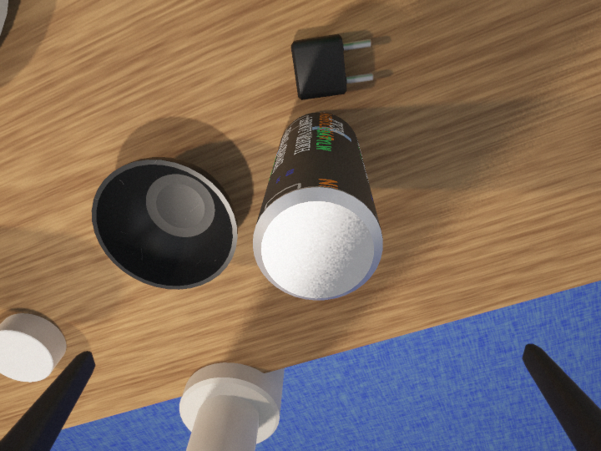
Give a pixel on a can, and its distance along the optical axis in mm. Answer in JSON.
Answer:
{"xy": [318, 213], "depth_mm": 167}

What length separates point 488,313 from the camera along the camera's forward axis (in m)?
1.459

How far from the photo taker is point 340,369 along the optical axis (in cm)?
160.2

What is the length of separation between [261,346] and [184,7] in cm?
26.2

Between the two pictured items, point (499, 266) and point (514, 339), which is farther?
point (514, 339)

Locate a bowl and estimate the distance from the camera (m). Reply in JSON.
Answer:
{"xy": [165, 222], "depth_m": 0.319}

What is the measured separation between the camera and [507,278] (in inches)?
13.14

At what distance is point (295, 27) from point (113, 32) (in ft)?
0.363

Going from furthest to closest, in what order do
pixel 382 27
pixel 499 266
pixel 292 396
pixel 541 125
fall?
pixel 292 396
pixel 499 266
pixel 541 125
pixel 382 27

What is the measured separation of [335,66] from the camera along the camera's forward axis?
10.02 inches

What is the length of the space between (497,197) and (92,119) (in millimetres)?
281

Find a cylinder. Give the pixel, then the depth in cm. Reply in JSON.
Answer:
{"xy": [29, 347], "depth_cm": 35.7}

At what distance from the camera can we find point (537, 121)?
27.9 centimetres

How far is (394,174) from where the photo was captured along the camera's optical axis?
11.79 inches

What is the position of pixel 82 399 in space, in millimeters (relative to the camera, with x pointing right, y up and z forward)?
(-207, -165, 415)

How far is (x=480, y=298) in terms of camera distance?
343mm

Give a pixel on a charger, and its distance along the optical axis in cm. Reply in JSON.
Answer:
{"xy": [324, 66], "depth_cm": 25.5}

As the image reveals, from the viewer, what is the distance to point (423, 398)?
5.421ft

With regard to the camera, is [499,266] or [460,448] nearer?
[499,266]

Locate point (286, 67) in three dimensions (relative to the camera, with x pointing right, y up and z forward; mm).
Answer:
(-9, 98, 271)

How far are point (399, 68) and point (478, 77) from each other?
0.161ft
